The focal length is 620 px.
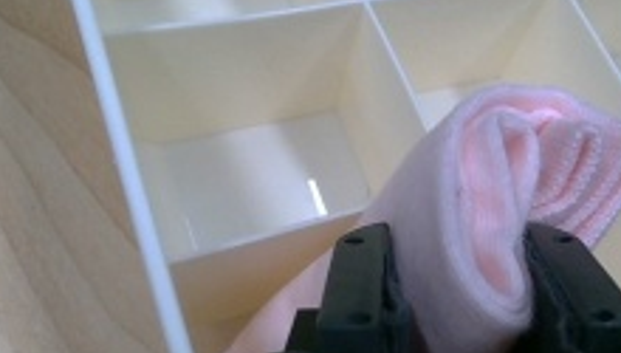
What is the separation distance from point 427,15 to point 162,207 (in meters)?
0.095

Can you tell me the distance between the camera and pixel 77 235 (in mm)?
178

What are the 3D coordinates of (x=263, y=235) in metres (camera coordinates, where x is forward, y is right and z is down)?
(0.121, -0.009, 0.012)

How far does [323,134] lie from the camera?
203 mm

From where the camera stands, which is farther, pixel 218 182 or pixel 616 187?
pixel 218 182

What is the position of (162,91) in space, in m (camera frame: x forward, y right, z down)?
(0.173, -0.038, -0.022)

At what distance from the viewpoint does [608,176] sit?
0.102 m

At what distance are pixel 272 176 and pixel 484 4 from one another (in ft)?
0.273

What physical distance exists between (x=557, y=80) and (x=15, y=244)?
172mm

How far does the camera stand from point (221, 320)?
168 millimetres

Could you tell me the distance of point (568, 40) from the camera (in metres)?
0.193

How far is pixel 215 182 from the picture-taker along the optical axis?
190 millimetres

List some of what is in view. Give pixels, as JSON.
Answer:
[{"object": "pink cloth", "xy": [481, 264]}]

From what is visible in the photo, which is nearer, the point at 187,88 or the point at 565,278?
the point at 565,278

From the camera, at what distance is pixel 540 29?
20.1 centimetres

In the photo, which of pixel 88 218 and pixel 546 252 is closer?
pixel 546 252

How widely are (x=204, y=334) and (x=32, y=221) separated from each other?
56mm

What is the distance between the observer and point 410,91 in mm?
165
